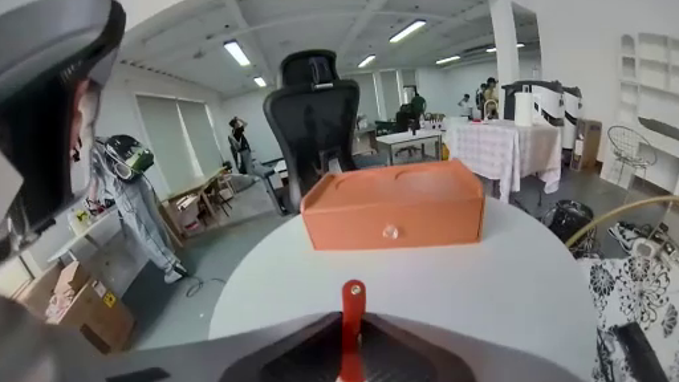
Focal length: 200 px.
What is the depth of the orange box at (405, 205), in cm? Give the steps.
Real size ≈ 23.4 cm
Endpoints: (301, 214), (484, 200)
Size in pixels = sqrt((484 - 301)^2 + (214 - 200)^2) = 184 px
Depth = focal length * real size / size in pixels = 200 * 23.4 / 184 = 25.4 cm
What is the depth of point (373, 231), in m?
0.259
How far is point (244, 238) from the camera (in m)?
2.266
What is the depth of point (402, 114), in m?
3.740
